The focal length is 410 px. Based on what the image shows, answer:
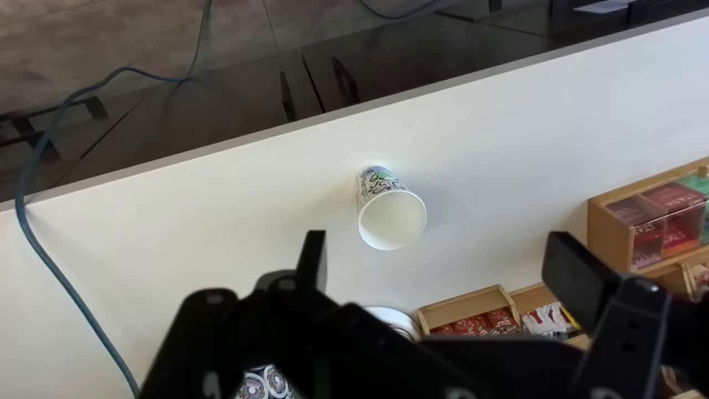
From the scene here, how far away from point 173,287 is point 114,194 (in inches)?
6.74

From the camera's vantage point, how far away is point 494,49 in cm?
70.2

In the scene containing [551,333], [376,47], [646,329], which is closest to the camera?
[646,329]

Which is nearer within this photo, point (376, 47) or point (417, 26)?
point (376, 47)

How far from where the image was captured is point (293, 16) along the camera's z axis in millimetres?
1249

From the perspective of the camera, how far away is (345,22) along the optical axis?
1280mm

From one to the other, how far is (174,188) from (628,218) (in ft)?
2.272

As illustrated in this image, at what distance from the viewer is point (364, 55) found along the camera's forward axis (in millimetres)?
879

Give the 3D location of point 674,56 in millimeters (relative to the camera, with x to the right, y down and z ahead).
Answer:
(459, -208, 588)

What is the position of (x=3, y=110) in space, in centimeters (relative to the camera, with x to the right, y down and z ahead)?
(-107.6, -27.5, 123.8)

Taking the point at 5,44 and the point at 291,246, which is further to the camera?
the point at 5,44

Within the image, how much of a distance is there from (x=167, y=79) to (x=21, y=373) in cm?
89.7

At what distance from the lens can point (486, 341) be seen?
0.314 ft

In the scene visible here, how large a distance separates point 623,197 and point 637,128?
0.376ft

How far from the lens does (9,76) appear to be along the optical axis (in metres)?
1.201

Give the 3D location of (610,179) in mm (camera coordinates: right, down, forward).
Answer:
(422, -36, 678)

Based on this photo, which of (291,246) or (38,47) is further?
(38,47)

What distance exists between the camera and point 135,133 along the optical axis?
0.782 metres

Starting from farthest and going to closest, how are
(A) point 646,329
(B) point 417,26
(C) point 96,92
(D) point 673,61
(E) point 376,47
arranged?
1. (C) point 96,92
2. (B) point 417,26
3. (E) point 376,47
4. (D) point 673,61
5. (A) point 646,329

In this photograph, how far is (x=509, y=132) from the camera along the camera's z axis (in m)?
0.600

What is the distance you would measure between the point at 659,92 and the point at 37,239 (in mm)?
916

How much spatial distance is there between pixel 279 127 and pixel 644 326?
1.705 feet

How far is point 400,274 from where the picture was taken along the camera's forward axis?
0.698m
